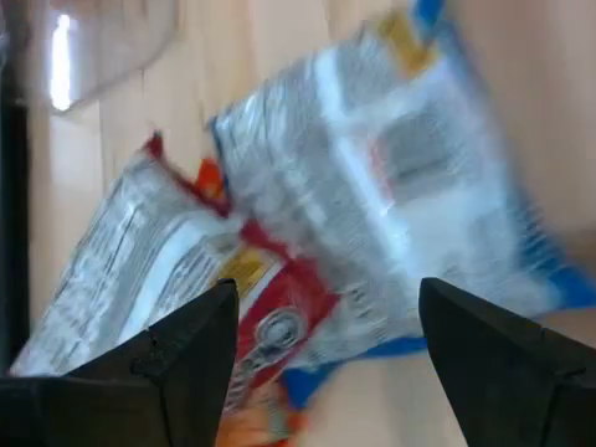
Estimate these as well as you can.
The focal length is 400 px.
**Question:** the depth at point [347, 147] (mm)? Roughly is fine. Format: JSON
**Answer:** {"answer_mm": 145}

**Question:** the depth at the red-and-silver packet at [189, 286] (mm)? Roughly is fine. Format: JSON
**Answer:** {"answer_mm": 138}

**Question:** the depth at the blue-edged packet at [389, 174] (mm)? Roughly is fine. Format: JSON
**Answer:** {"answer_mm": 136}

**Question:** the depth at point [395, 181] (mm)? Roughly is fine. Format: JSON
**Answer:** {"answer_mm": 135}

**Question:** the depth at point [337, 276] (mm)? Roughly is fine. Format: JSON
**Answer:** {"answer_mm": 145}

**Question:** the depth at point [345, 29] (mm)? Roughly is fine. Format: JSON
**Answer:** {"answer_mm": 189}

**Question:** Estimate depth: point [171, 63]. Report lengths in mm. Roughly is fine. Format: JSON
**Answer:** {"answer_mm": 253}

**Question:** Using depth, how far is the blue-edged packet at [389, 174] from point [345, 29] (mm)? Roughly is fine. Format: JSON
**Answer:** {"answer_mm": 92}

